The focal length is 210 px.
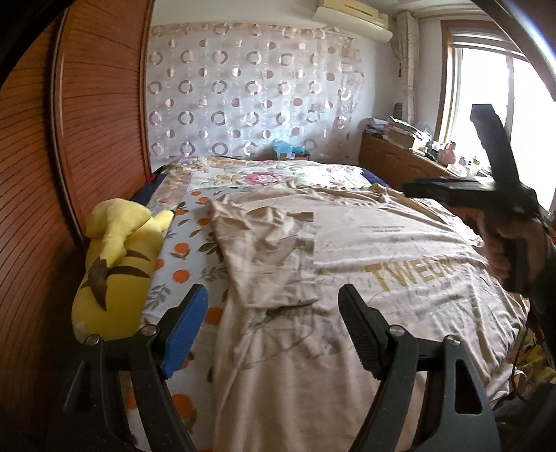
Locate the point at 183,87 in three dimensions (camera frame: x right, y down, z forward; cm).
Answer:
(-80.3, -132.4, 148.0)

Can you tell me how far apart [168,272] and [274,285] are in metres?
0.120

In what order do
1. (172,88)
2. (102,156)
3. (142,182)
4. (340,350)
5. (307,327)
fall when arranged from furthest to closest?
1. (172,88)
2. (142,182)
3. (102,156)
4. (307,327)
5. (340,350)

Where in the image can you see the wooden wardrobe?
(87, 139)

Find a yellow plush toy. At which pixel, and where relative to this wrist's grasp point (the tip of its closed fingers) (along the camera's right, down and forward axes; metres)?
[118,264], offset (-0.280, 0.021, 0.184)

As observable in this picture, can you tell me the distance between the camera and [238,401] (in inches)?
4.66

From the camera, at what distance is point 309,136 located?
198.4cm

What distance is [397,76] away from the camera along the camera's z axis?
1.607m

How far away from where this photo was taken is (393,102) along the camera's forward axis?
183.4 centimetres

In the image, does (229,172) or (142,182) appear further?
(229,172)

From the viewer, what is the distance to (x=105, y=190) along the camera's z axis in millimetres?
628

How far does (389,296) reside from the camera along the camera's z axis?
211mm

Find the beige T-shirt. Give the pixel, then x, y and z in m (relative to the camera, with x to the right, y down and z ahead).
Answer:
[382, 264], at (0.146, 0.040, 0.256)

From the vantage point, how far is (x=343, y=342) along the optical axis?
16.6 centimetres

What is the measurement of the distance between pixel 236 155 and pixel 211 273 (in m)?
1.959

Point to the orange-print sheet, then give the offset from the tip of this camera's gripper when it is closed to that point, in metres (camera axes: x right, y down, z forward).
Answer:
(188, 250), offset (-0.105, -0.014, 0.122)

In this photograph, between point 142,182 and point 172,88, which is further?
point 172,88

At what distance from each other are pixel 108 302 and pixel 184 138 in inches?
75.55

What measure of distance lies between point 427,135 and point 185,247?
211.7 centimetres

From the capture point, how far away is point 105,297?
0.256 m

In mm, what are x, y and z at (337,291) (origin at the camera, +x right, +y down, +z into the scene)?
(69, 62, 217)
